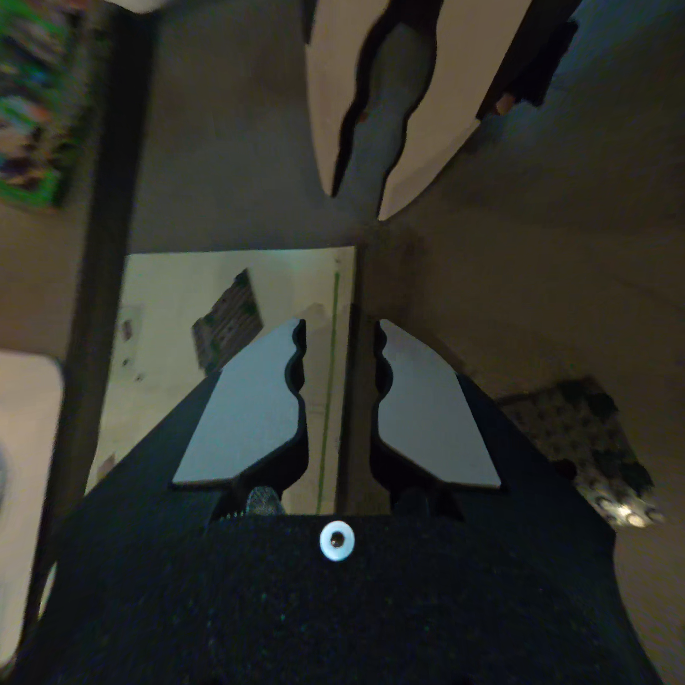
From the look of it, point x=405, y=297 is 166 millimeters from the camera.
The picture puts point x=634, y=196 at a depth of 142 millimeters.
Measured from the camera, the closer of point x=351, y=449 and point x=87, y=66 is point x=351, y=449.
